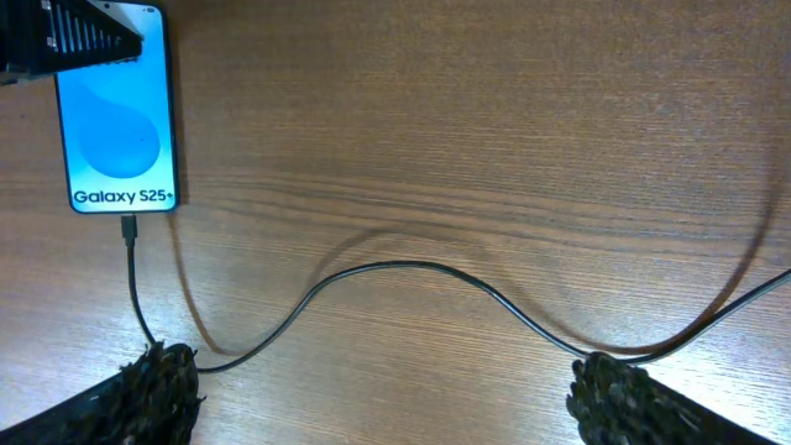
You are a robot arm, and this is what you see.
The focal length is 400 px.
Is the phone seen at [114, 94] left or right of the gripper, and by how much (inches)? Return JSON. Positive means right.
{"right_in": -8.6}
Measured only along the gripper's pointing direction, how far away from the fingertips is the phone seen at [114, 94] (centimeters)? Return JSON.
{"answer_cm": 24.9}
